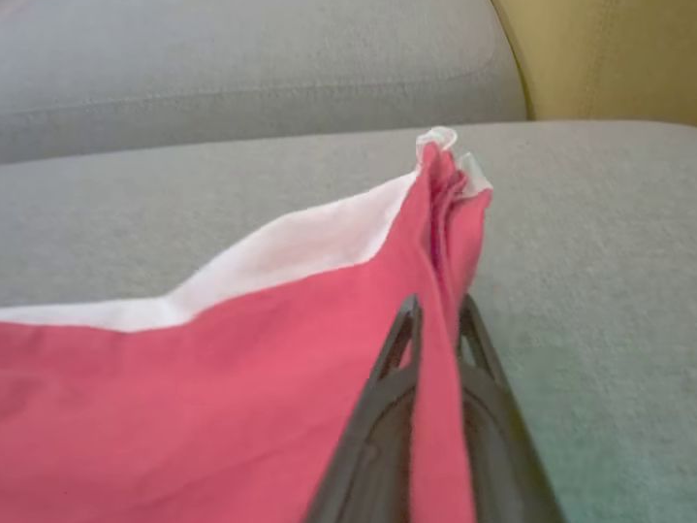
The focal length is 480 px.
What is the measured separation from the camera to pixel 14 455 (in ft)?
0.468

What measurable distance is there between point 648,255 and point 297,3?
411mm

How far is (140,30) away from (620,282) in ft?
1.544

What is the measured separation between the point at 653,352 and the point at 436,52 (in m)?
0.343

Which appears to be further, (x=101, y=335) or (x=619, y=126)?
(x=619, y=126)

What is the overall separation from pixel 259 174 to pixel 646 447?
219mm

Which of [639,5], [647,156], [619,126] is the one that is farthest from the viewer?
[639,5]

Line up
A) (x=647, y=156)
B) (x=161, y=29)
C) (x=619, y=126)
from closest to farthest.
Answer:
(x=647, y=156)
(x=619, y=126)
(x=161, y=29)

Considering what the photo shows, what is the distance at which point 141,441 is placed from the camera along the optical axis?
139 mm

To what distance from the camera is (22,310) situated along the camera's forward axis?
18.8 centimetres

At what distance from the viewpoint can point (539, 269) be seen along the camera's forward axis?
0.191 m

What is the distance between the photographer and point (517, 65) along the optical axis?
17.45 inches

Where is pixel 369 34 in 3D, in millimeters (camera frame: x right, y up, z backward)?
(20, 202, -431)

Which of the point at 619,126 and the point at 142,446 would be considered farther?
the point at 619,126

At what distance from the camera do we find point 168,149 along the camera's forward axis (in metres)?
0.301

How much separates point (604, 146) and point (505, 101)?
184 mm

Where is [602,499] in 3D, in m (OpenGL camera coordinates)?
(0.074, -0.070, -0.128)

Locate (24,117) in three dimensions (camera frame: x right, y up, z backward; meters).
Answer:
(-0.272, 0.122, -0.453)

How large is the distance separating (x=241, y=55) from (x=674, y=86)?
36.0cm

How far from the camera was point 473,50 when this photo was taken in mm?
427

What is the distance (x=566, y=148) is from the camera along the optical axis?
10.26 inches

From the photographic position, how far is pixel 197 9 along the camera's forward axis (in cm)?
48.3

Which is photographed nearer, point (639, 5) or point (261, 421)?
point (261, 421)
